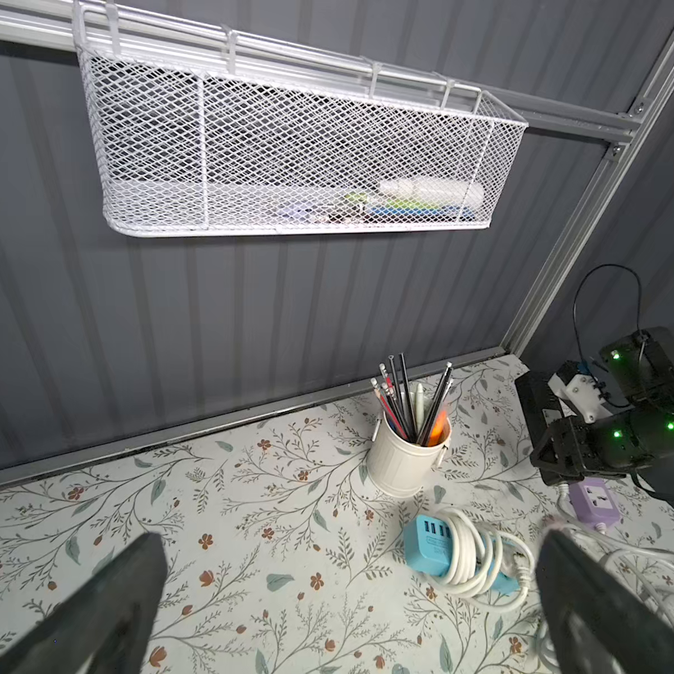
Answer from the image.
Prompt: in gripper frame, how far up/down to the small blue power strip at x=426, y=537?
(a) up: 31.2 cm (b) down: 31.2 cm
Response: b

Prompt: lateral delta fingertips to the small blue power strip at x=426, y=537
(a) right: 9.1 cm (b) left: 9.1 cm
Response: a

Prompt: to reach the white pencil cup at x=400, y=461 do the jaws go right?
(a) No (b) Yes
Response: b

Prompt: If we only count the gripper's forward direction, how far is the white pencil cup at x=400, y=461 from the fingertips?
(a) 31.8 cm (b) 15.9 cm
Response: a

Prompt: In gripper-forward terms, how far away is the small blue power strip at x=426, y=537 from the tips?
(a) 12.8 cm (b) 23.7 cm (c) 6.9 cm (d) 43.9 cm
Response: b

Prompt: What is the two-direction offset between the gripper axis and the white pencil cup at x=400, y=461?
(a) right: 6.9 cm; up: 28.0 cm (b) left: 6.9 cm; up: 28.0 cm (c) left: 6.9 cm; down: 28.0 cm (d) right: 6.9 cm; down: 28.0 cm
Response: d

